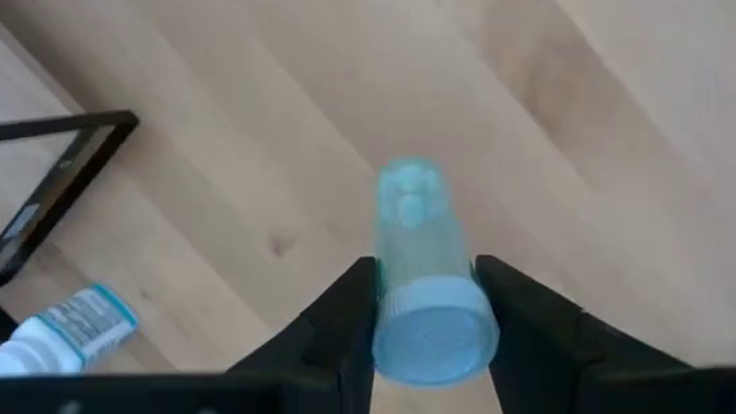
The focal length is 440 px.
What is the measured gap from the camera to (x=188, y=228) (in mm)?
322

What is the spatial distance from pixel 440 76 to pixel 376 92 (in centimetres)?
4.0

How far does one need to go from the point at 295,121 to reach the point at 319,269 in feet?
0.34

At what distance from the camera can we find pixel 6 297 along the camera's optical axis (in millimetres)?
385

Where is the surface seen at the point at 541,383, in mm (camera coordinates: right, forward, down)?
(28, 68, 28)

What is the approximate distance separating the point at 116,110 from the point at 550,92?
0.947 feet

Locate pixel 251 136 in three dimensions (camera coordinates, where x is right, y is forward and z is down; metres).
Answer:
(-0.077, 0.292, -0.047)

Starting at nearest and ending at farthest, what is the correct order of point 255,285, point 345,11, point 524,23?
point 524,23, point 345,11, point 255,285

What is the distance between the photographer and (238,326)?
1.101 feet

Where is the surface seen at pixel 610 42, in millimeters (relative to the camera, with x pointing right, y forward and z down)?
(133, 229, -90)

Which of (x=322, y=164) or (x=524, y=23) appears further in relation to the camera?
(x=322, y=164)

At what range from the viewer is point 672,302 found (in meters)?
0.26

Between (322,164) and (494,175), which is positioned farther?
(322,164)

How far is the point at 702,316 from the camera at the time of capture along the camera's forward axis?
0.838ft

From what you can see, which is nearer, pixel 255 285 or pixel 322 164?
pixel 322 164

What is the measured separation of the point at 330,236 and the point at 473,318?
221 millimetres

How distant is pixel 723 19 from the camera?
21.4 cm

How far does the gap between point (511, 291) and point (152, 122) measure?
0.29 metres

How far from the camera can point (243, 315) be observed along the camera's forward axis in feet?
1.09

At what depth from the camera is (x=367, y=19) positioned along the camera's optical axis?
255mm

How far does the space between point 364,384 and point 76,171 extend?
0.30 metres

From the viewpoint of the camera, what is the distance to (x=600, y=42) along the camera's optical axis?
0.755 ft

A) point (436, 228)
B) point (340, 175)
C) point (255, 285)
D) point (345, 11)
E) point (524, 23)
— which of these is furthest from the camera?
point (255, 285)
